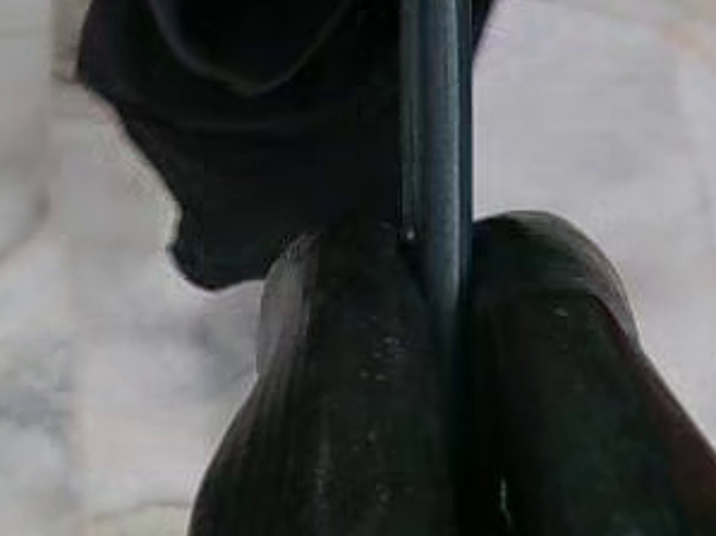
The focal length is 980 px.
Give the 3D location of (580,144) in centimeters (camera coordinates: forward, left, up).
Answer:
(95.6, -22.1, 12.4)

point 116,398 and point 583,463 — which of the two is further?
point 116,398

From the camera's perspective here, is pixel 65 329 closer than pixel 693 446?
No

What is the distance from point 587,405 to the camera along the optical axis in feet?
0.20

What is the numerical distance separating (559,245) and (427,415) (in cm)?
2.3

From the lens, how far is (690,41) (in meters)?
1.02

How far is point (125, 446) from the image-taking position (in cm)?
81.3

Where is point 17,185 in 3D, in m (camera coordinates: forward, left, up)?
(0.871, 0.307, 0.075)

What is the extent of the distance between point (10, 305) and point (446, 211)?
32.02 inches

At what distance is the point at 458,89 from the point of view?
0.292 ft

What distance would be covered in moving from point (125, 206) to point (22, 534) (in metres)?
0.29

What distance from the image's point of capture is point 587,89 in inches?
38.50

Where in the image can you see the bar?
[429, 34]

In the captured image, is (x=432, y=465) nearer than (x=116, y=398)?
Yes

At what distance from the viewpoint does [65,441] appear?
0.81m

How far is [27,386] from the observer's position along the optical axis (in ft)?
2.68

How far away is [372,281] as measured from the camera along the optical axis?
0.07 m

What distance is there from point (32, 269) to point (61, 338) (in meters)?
0.07
